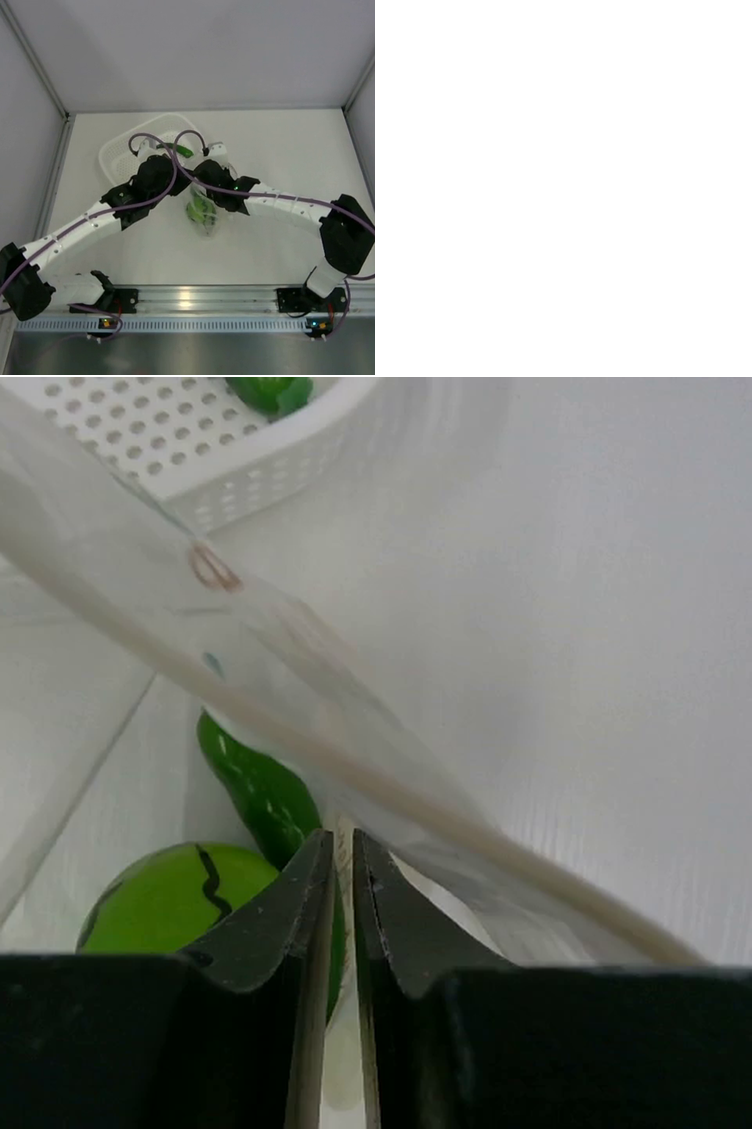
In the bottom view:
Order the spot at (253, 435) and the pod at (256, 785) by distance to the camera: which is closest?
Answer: the spot at (253, 435)
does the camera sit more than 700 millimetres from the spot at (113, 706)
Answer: no
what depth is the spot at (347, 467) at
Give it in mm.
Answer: around 289 millimetres
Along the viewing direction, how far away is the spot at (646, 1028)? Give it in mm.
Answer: around 32 millimetres
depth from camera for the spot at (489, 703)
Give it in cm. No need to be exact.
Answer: around 28 centimetres
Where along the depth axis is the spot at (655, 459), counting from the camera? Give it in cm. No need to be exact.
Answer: around 30 centimetres
